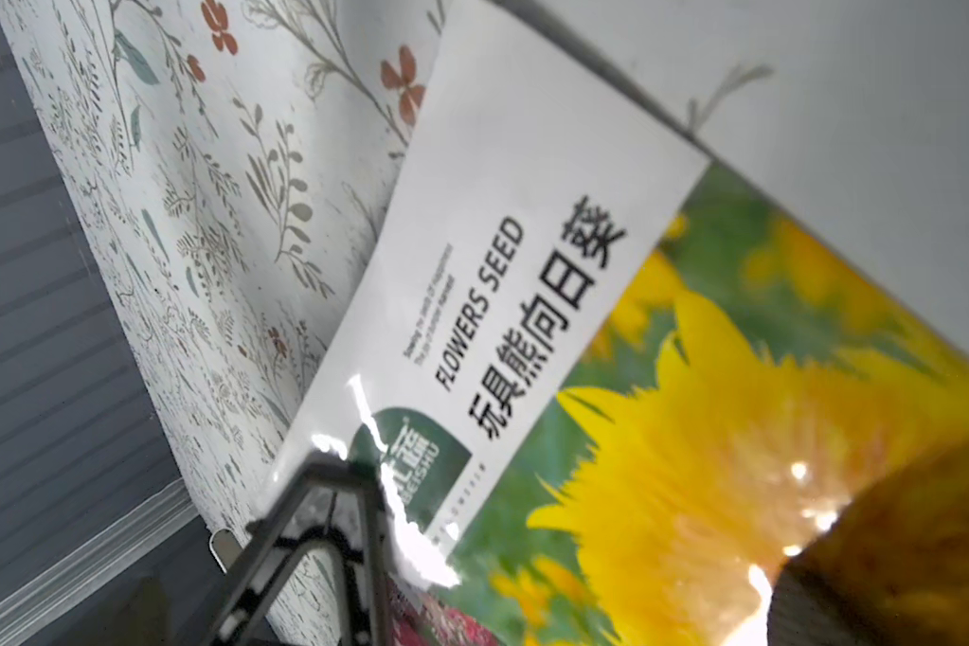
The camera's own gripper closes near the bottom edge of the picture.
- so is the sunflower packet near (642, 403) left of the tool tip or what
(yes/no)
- no
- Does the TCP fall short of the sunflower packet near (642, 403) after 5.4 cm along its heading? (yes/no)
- no
